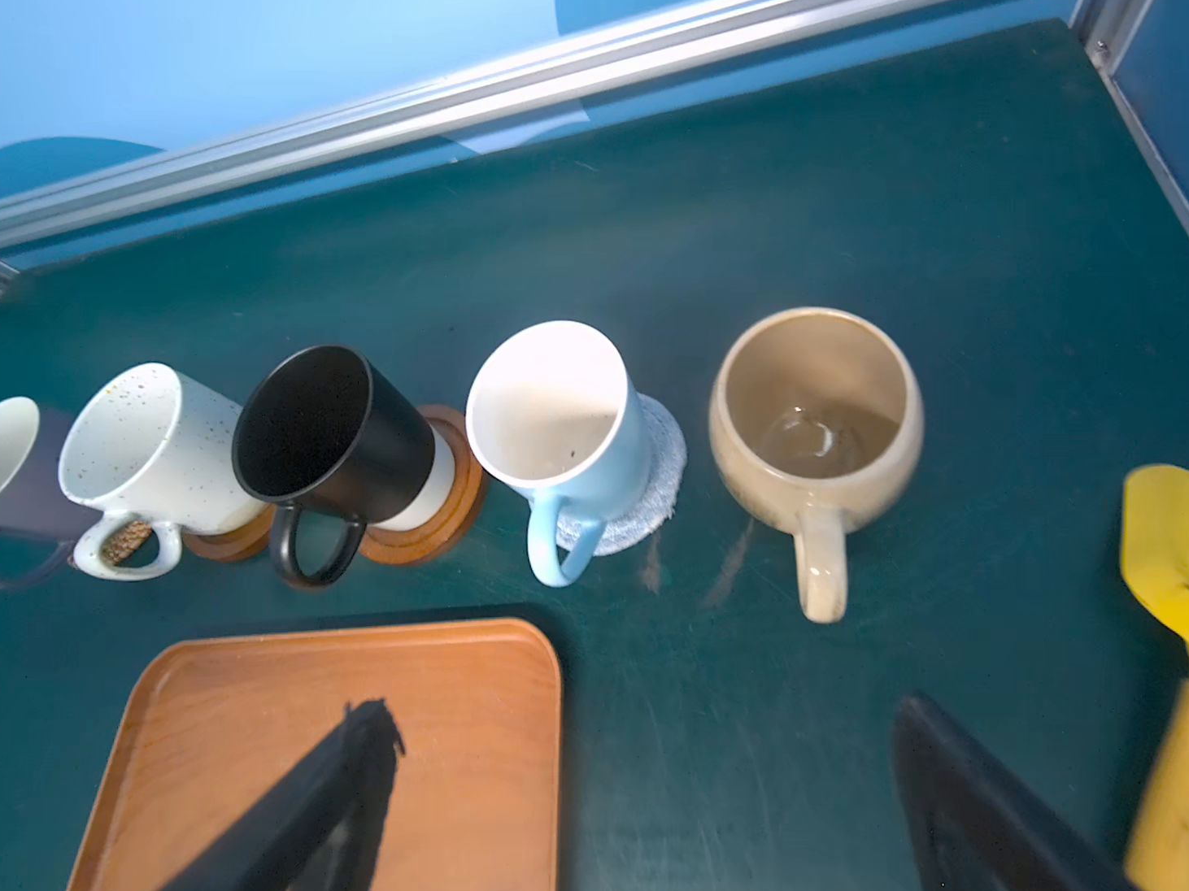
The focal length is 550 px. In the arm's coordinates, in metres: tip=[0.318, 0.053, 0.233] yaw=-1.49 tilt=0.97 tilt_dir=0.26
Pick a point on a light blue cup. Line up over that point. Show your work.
Light blue cup: pixel (542, 417)
Spot straight below the gripper: (731, 723)
Offset right in the image ≈ -0.087 m
Offset up in the image ≈ 0.144 m
Image right, in the arm's axes = (cos(yaw), sin(yaw)) = (cos(-1.49), sin(-1.49)) = (0.081, -0.997)
Image up, in the arm's axes = (-sin(yaw), cos(yaw)) = (0.997, 0.081)
Move = offset right × image right + offset up × image up = -0.087 × (0.081, -0.997) + 0.144 × (0.997, 0.081) = (0.137, 0.098) m
Goal = tip + move = (0.318, 0.053) + (0.137, 0.098) = (0.455, 0.151) m
Length of the move = √(0.137² + 0.098²) = 0.168 m
Lined up before the move (within 0.02 m)? 0.168 ≥ 0.02, so no
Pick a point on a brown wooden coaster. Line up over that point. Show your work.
Brown wooden coaster: pixel (233, 545)
Spot straight below the gripper: (731, 723)
Offset right in the image ≈ -0.355 m
Offset up in the image ≈ 0.112 m
Image right, in the arm's axes = (cos(yaw), sin(yaw)) = (cos(-1.49), sin(-1.49)) = (0.081, -0.997)
Image up, in the arm's axes = (-sin(yaw), cos(yaw)) = (0.997, 0.081)
Move = offset right × image right + offset up × image up = -0.355 × (0.081, -0.997) + 0.112 × (0.997, 0.081) = (0.083, 0.363) m
Goal = tip + move = (0.318, 0.053) + (0.083, 0.363) = (0.401, 0.416) m
Length of the move = √(0.083² + 0.363²) = 0.372 m
Lined up before the move (within 0.02 m)? 0.372 ≥ 0.02, so no
